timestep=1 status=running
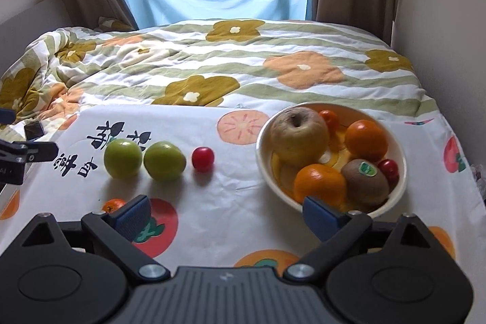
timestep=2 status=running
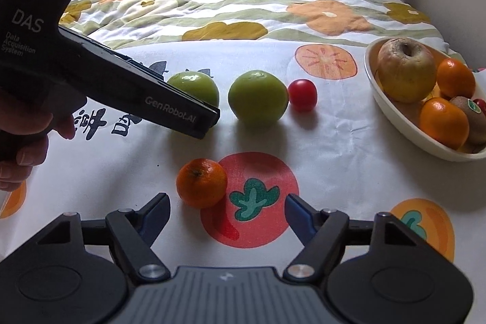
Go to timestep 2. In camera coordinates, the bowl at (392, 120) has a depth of 208 millimetres.
